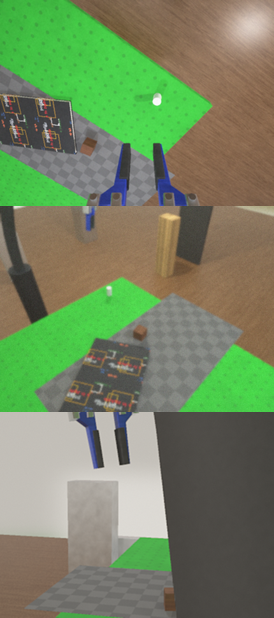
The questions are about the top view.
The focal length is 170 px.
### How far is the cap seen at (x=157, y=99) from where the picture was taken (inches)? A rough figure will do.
About 15 inches.

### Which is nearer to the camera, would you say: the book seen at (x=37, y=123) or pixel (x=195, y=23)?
The book seen at (x=37, y=123).

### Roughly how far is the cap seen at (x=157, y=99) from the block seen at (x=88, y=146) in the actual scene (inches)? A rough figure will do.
About 9 inches.

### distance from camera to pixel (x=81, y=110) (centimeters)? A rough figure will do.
About 44 centimeters.

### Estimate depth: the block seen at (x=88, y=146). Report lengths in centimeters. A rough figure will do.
About 45 centimeters.

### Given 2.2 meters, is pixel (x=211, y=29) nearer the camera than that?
Yes.

